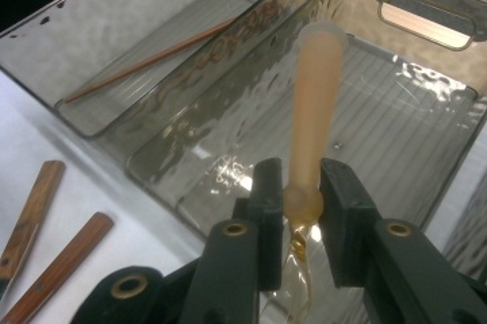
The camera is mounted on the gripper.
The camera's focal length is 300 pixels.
Operator: How wide is the amber handle @ <38, 201>, so I know how far to open the claw?
Robot: about 0.7 inches
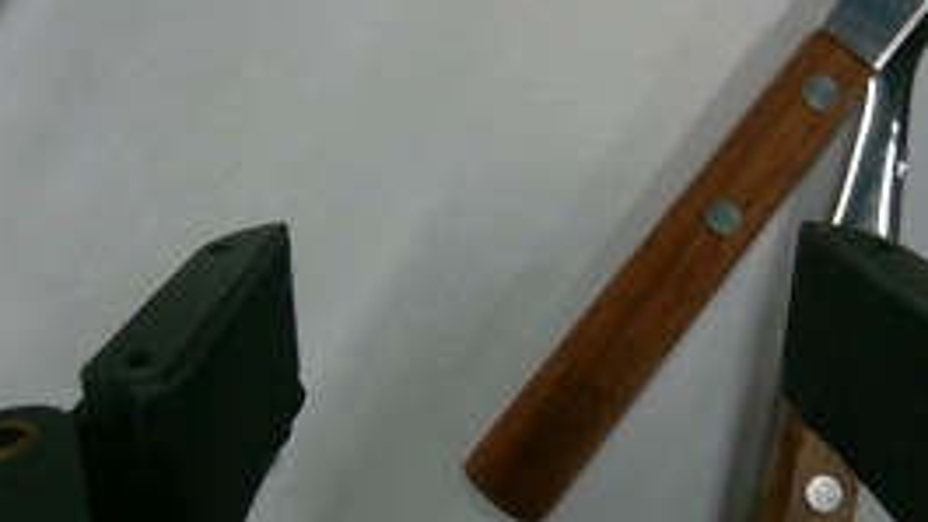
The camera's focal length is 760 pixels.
Operator: How wide is the knife handle @ <537, 446>, so I know how far to open the claw?
Robot: about 0.6 inches
